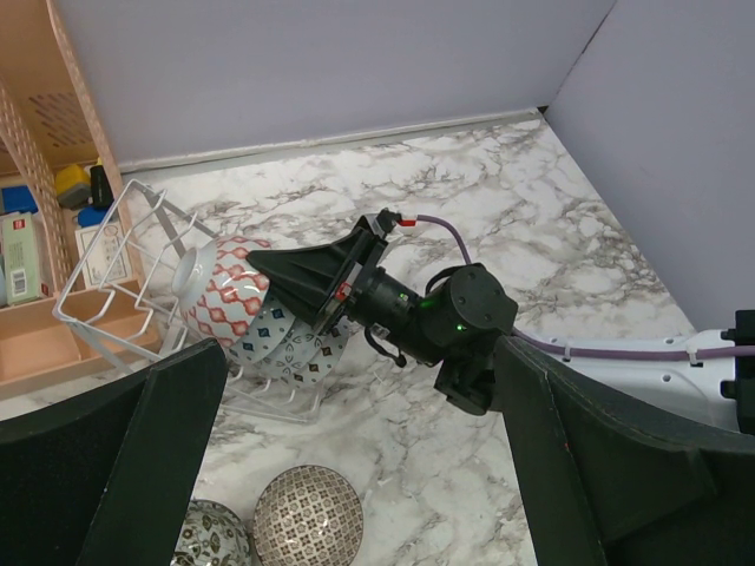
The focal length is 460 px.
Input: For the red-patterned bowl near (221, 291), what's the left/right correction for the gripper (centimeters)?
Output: left: 13.3 cm
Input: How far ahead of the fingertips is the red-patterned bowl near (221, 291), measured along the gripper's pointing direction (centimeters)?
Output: 17.9 cm
